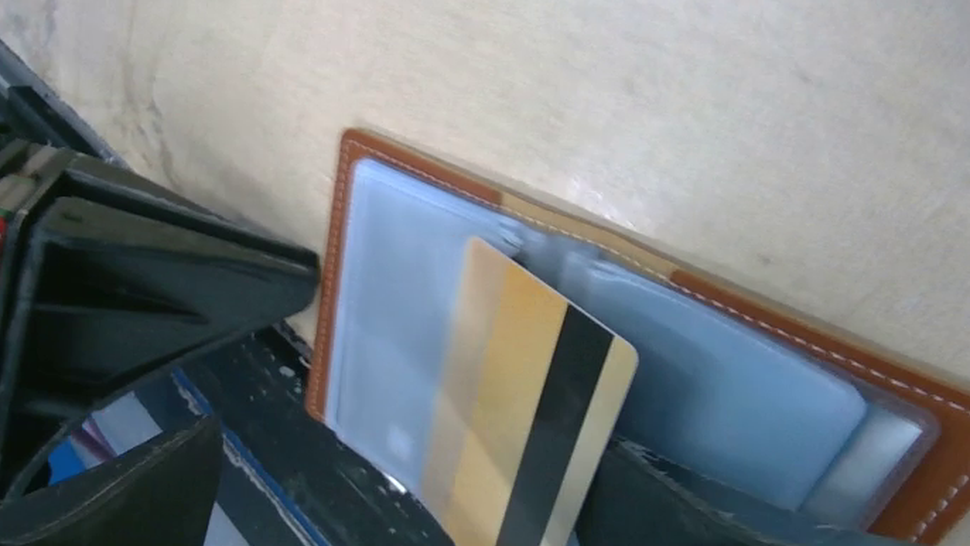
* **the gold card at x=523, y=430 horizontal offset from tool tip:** right by 3.0 centimeters
